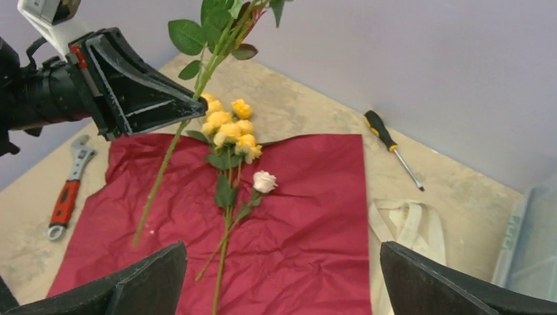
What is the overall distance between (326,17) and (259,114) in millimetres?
257

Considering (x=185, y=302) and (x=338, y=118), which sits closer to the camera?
(x=185, y=302)

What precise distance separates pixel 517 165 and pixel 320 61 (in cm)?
41.8

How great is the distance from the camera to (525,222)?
1.467 ft

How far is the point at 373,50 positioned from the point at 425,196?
281 millimetres

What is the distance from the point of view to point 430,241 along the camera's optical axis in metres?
0.563

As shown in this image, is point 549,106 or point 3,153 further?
point 549,106

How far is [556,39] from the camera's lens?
406 millimetres

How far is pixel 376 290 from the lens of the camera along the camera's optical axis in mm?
537

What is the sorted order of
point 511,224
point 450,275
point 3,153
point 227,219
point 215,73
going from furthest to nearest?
point 215,73, point 227,219, point 511,224, point 3,153, point 450,275

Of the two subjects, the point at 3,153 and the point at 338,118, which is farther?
the point at 338,118

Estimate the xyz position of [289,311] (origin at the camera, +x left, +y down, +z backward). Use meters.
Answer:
(-0.018, 0.242, -0.534)

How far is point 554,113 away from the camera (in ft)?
1.519

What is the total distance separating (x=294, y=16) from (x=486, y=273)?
22.73 inches

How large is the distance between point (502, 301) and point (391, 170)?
610 mm

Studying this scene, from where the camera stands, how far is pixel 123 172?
0.742 m

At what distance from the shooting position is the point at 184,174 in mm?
716

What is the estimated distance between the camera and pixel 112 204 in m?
0.699

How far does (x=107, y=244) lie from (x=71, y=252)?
0.068 metres

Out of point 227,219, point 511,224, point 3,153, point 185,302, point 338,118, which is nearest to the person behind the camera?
point 3,153

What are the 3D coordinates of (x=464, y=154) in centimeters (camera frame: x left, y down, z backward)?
(-34.5, -0.5, -62.6)

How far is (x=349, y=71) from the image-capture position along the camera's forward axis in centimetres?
69.1

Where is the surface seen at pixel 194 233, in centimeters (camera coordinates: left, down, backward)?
(15.6, 14.0, -64.0)
